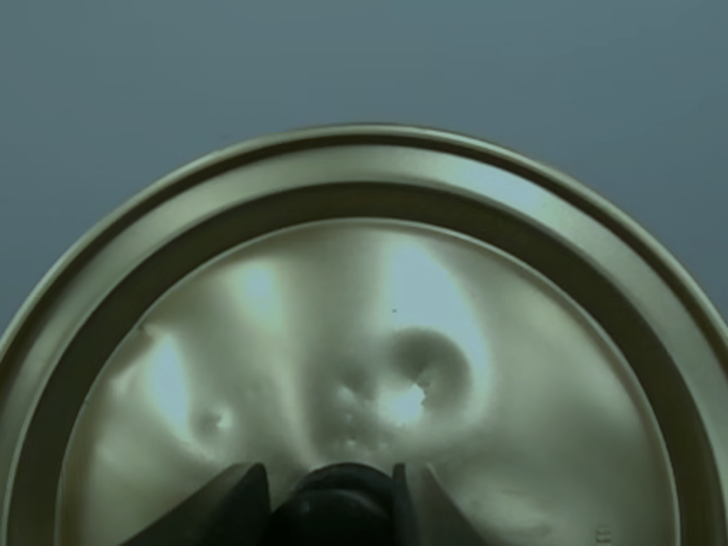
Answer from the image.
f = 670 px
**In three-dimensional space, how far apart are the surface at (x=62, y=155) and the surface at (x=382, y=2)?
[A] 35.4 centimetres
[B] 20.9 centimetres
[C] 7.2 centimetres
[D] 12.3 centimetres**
B

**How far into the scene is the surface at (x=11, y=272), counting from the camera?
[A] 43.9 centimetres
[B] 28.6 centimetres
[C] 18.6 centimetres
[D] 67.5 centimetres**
A

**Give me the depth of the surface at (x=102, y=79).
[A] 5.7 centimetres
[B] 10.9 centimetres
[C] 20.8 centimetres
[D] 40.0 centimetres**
D

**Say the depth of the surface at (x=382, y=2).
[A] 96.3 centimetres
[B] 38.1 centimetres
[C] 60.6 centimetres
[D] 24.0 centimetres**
B

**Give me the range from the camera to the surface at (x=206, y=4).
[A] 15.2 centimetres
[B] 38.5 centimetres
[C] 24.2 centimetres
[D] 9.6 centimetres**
B

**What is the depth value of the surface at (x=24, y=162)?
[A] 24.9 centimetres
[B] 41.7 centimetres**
B

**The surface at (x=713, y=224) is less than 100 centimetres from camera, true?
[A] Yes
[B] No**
A

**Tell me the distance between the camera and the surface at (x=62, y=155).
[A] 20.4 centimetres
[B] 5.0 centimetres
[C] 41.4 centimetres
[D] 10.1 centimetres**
C

